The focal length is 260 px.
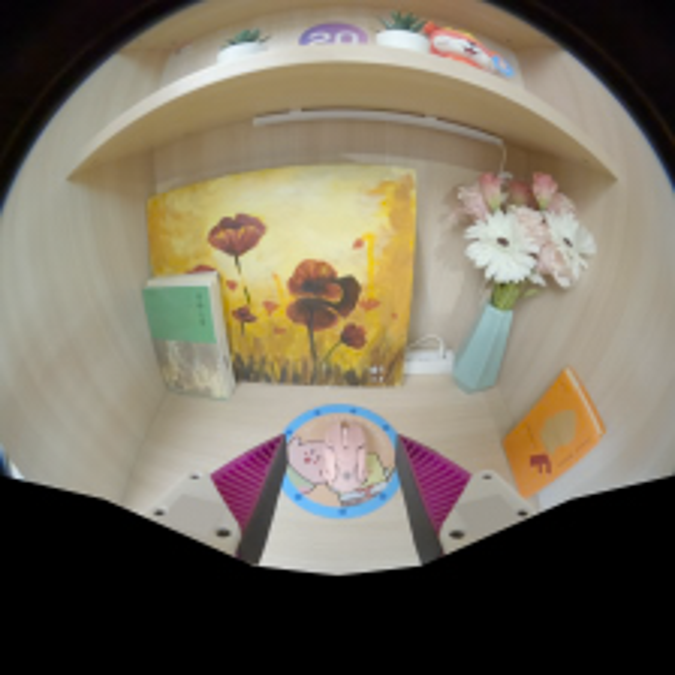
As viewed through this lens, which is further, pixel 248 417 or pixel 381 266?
pixel 248 417

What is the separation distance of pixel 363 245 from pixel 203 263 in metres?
0.282

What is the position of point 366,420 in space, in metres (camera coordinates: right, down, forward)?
(0.050, 0.151, 0.458)

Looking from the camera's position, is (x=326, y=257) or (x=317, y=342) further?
(x=317, y=342)

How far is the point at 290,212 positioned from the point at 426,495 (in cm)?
39.9

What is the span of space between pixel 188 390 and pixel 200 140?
0.504 meters

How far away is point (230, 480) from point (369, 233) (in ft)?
1.226

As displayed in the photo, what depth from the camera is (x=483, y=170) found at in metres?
0.344

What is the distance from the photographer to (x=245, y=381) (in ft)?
1.714

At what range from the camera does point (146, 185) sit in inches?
13.31

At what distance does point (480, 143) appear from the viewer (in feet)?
1.018

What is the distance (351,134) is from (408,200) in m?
0.151

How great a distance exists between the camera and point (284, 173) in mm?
344

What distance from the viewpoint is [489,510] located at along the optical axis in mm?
66

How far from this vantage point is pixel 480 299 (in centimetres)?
51.7

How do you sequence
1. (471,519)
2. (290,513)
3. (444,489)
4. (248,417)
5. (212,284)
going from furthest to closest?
1. (248,417)
2. (212,284)
3. (290,513)
4. (444,489)
5. (471,519)

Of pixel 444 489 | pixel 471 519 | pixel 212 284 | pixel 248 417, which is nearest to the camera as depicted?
pixel 471 519

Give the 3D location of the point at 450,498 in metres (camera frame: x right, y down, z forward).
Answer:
(0.044, 0.063, 0.081)

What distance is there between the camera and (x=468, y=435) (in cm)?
42.0

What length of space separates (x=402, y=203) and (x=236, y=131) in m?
0.315

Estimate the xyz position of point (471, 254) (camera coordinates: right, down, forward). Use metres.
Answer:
(0.182, -0.112, 0.315)

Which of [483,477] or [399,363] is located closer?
[483,477]

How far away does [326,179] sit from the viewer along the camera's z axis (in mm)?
347
